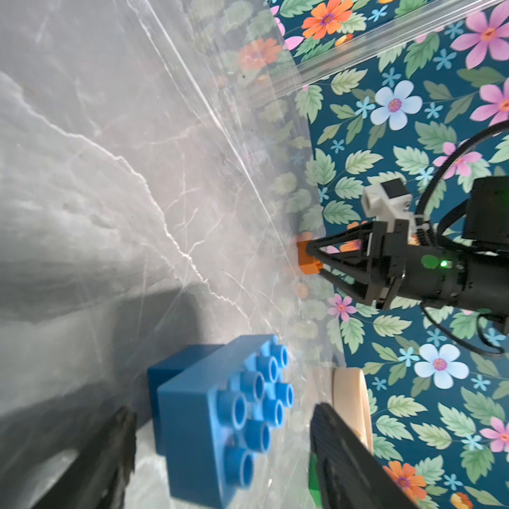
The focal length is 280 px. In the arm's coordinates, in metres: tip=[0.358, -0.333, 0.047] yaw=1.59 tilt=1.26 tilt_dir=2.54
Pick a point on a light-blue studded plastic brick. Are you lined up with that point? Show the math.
Light-blue studded plastic brick: pixel (219, 423)
Going straight down, the gripper lands at: (230, 417)
Offset right in the image ≈ -0.018 m
Offset up in the image ≈ -0.001 m
Image right, in the arm's axes = (cos(yaw), sin(yaw)) = (cos(1.59), sin(1.59)) = (-0.019, 1.000)
Image up, in the arm's axes = (-sin(yaw), cos(yaw)) = (-1.000, -0.019)
Move = offset right × image right + offset up × image up = -0.018 × (-0.019, 1.000) + (-0.001) × (-1.000, -0.019) = (0.001, -0.018) m
Target = tip + move = (0.358, -0.333) + (0.001, -0.018) = (0.359, -0.351) m
Distance to move = √(0.001² + (-0.018)²) = 0.018 m
Lined up (within 0.02 m)? 0.018 < 0.02, so yes
